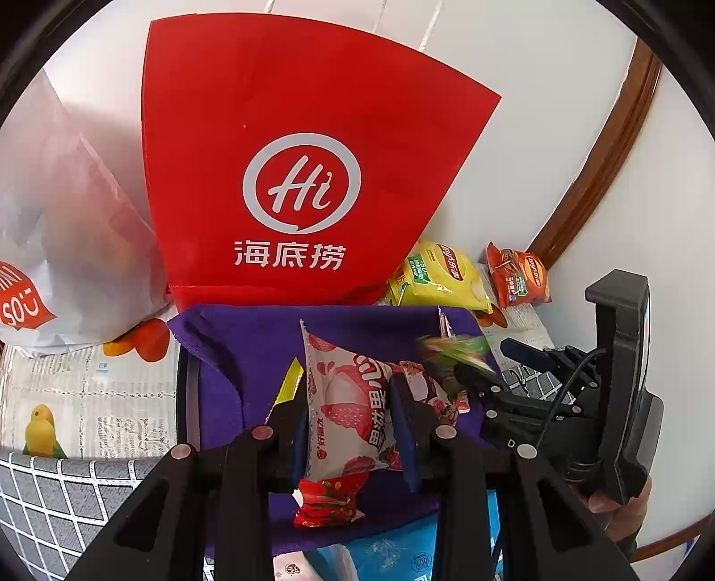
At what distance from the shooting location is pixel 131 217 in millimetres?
176

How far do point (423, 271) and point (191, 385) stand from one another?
289 mm

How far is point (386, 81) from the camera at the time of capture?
12.0 cm

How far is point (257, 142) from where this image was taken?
0.138 metres

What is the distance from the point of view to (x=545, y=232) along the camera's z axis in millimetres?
502

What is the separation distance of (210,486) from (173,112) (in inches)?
7.12

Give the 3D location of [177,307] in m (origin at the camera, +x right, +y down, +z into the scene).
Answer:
(-0.175, -0.003, 0.236)

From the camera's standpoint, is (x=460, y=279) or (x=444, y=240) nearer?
(x=460, y=279)

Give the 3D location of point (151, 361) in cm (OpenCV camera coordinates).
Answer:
(-19.3, 4.9, 21.0)

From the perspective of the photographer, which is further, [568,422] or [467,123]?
[467,123]

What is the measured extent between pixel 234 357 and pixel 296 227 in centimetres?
13.2

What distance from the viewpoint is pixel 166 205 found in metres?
0.150

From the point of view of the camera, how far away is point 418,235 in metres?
0.237

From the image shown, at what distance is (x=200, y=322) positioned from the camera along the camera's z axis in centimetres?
21.8

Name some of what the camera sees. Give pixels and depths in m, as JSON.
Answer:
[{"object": "purple-lined basket", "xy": [250, 340], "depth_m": 0.249}, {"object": "lychee snack packet", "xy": [346, 402], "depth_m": 0.107}]

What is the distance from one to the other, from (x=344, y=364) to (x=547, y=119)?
1.617 ft

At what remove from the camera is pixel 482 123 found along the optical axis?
0.481 ft

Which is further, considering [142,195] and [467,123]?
[142,195]
